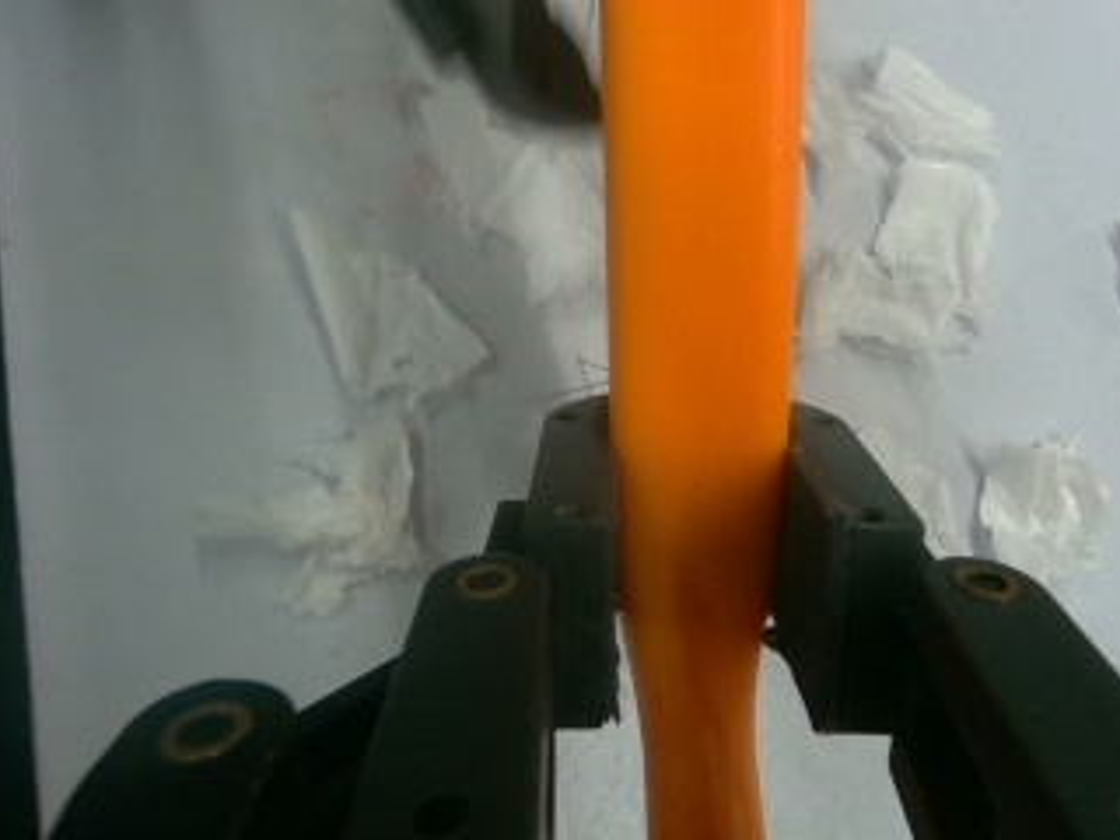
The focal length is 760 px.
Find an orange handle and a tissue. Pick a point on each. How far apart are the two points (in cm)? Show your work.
Orange handle: pixel (701, 57), depth ≈ 7.7 cm
Tissue: pixel (1041, 505), depth ≈ 22.2 cm
Offset in the image plane ≈ 13.1 cm
Depth offset = 22.2 - 7.7 = 14.5 cm
Straight-line distance = √(offset in the image plane² + depth offset²) = √(13.1² + 14.5²) = 19.5 cm
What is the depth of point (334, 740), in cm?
6.5
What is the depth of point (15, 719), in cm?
16.8
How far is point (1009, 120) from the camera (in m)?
0.272
